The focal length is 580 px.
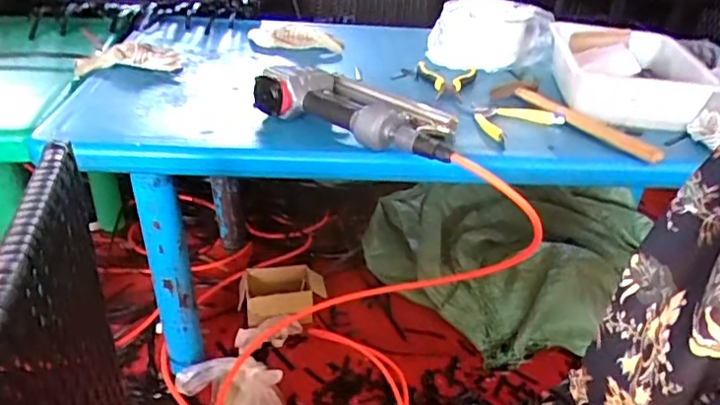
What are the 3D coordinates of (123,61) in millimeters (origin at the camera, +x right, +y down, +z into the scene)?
(-406, -242, 988)

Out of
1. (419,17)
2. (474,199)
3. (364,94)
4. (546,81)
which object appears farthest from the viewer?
(419,17)

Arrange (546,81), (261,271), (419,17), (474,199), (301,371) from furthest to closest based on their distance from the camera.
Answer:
(419,17), (474,199), (261,271), (301,371), (546,81)

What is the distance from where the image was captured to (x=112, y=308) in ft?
3.966

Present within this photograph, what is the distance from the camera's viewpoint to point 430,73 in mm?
995

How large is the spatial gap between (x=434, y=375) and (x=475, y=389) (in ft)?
0.255

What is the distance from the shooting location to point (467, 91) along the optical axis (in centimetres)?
92.5

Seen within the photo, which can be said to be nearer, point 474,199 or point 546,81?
point 546,81

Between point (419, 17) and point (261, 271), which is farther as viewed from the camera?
point (419, 17)

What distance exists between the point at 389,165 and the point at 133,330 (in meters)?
0.698

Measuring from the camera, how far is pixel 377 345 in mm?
1172

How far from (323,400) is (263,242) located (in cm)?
52.0

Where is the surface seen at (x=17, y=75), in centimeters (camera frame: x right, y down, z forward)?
(-62.8, -23.3, 105.4)

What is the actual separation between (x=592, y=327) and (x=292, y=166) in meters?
0.708

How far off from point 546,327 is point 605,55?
1.700ft

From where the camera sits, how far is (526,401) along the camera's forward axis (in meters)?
1.038

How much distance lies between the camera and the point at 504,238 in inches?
49.96

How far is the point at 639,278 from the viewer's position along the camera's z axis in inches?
10.33

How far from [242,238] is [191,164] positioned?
758 millimetres

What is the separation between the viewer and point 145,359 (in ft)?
3.585

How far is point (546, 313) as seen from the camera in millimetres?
1126

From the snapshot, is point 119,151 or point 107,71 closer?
point 119,151

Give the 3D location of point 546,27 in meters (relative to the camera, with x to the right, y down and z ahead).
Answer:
(0.333, -0.313, 1.036)
